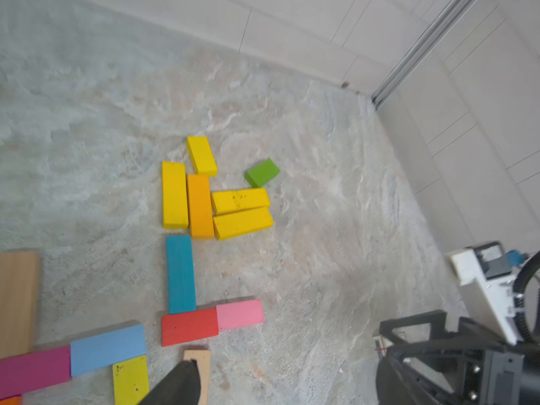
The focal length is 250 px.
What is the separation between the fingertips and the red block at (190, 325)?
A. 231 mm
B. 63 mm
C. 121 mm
A
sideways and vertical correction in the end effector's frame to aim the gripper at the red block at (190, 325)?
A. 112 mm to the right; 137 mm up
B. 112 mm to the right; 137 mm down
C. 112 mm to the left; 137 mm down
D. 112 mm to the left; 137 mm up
C
